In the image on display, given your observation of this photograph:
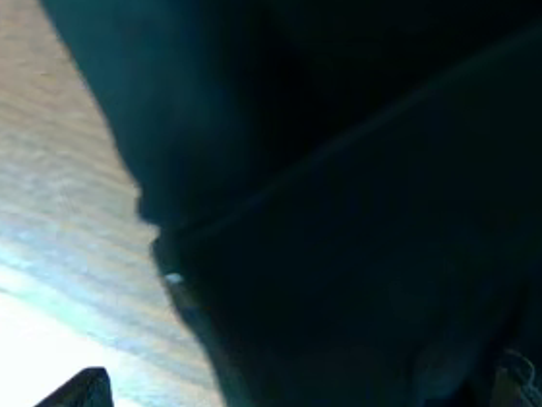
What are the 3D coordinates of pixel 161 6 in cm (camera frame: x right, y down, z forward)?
(-2.8, -5.1, 16.3)

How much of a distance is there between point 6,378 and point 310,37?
0.138m

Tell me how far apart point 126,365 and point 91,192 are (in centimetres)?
5.6

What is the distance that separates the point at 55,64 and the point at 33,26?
0.55 inches

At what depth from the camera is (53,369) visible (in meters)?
0.200

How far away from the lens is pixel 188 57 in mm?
163

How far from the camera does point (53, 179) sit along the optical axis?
20.2cm

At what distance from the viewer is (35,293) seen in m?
0.199

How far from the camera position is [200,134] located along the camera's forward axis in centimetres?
16.5

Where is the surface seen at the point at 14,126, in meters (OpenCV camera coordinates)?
(-0.080, -0.024, 0.200)

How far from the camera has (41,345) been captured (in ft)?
0.654

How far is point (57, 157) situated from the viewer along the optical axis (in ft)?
0.664

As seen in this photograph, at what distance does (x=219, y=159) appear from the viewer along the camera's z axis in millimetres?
165

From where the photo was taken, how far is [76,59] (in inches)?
6.93

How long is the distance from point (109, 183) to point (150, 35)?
0.059 m

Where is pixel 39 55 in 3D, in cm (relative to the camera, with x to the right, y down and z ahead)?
(-7.4, -4.8, 20.3)

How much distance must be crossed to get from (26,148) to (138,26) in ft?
0.207

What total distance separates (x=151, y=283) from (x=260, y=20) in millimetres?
92
